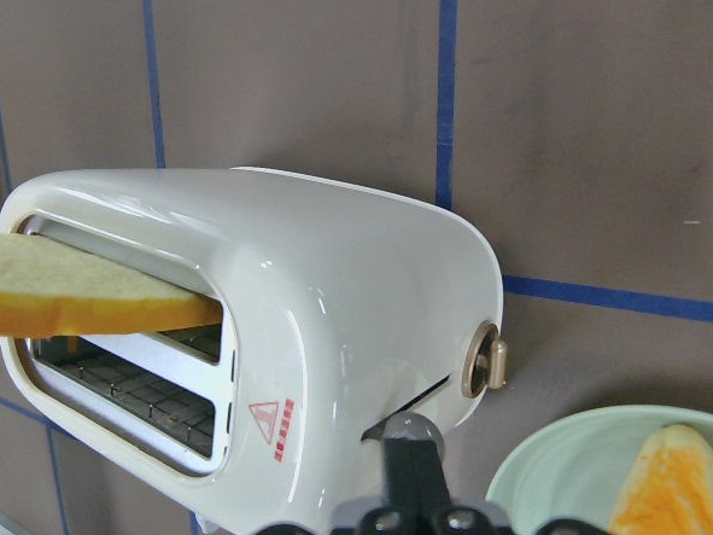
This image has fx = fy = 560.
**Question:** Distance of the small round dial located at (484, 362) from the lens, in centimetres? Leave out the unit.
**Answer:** 27.6

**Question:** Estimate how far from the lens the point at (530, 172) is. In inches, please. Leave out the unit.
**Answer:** 11.5

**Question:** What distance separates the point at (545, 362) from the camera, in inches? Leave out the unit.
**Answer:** 12.2

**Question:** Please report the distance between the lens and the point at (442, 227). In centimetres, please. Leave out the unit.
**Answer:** 27.7

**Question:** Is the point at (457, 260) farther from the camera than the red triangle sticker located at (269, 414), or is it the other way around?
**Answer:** point at (457, 260)

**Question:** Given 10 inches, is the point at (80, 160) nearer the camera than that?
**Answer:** nope

